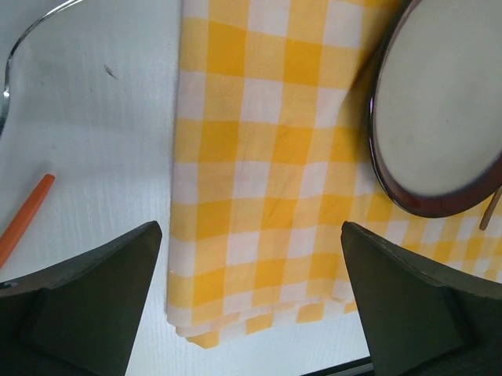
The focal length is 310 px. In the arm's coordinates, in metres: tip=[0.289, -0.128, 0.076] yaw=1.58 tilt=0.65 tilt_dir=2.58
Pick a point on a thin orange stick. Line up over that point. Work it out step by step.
Thin orange stick: pixel (21, 221)
Spot straight below the gripper: (217, 192)
Offset right in the picture ≈ -0.108 m
Offset up in the picture ≈ -0.002 m
Picture right, in the arm's axes = (cos(yaw), sin(yaw)) = (cos(1.58), sin(1.58)) = (-0.009, 1.000)
Picture up, in the arm's axes = (-sin(yaw), cos(yaw)) = (-1.000, -0.009)
Move = offset right · picture right + offset up · picture up = -0.108 · (-0.009, 1.000) + (-0.002) · (-1.000, -0.009) = (0.003, -0.108) m
Target = tip + move = (0.289, -0.128) + (0.003, -0.108) = (0.292, -0.236) m
Length of the move = √(0.003² + (-0.108)²) = 0.108 m
Already lined up (within 0.02 m)? 0.108 ≥ 0.02, so no
